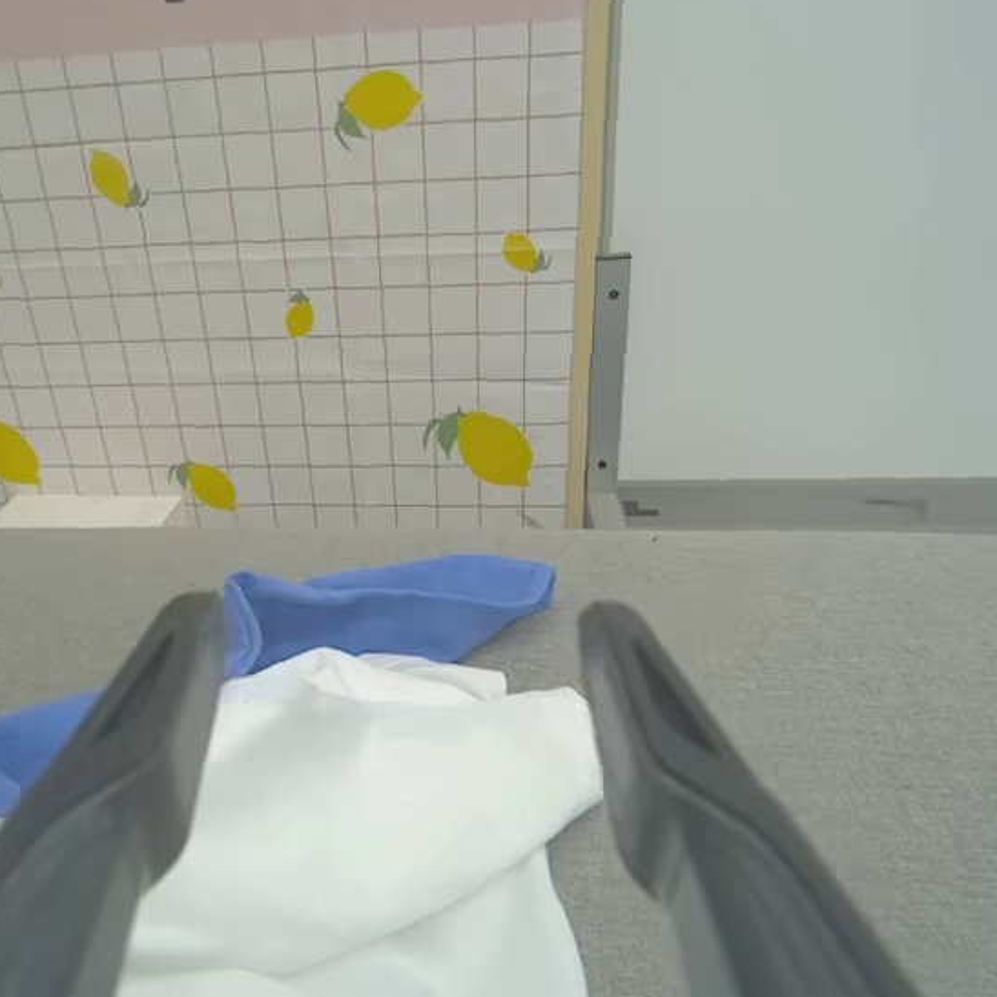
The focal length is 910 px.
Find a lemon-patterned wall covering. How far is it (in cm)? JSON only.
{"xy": [179, 267], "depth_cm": 94.3}
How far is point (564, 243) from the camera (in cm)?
87.9
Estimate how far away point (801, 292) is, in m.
1.015
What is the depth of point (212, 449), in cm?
104.2
